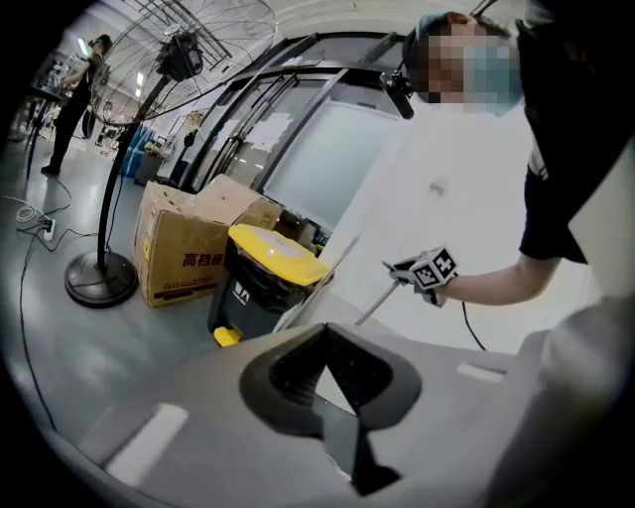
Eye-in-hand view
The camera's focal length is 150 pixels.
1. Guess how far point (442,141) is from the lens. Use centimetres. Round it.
Roughly 61 centimetres.
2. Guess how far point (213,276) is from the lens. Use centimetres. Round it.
Roughly 75 centimetres.
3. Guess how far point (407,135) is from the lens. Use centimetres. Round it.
Roughly 66 centimetres.
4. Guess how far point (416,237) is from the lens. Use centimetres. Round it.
Roughly 66 centimetres.
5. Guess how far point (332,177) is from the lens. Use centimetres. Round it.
Roughly 115 centimetres.
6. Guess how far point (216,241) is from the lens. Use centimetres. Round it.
Roughly 66 centimetres.
